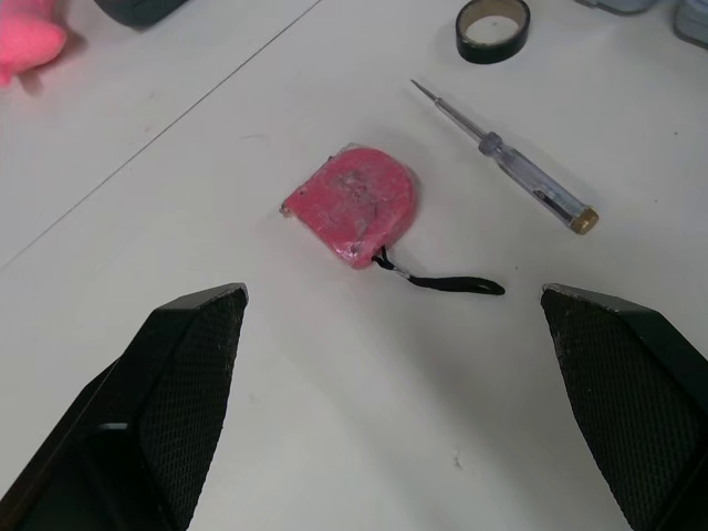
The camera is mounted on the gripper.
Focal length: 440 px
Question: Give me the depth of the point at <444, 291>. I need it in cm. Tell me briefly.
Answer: Somewhere near 20.9 centimetres.

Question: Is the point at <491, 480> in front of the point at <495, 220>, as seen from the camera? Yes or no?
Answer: yes

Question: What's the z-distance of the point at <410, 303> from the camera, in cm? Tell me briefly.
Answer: Maybe 21.1 centimetres.

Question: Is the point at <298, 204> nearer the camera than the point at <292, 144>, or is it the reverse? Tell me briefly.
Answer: The point at <298, 204> is in front.

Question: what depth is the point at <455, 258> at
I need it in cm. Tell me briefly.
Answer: Maybe 21.4 centimetres.

